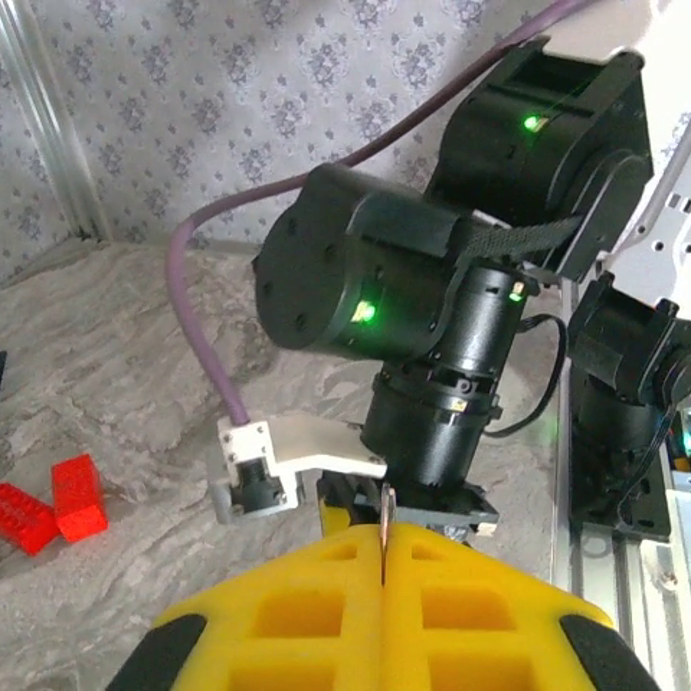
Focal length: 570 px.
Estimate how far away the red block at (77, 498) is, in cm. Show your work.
Physical size ≈ 6.4 cm
Endpoints: (70, 459), (84, 537)
Size in pixels = sqrt((84 - 70)^2 + (537 - 459)^2) = 79 px
Distance = focal length * physical size / size in pixels = 570 * 6.4 / 79 = 46.2 cm
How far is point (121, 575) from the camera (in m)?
0.402
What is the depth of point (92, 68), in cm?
75.8
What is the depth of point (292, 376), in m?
0.569
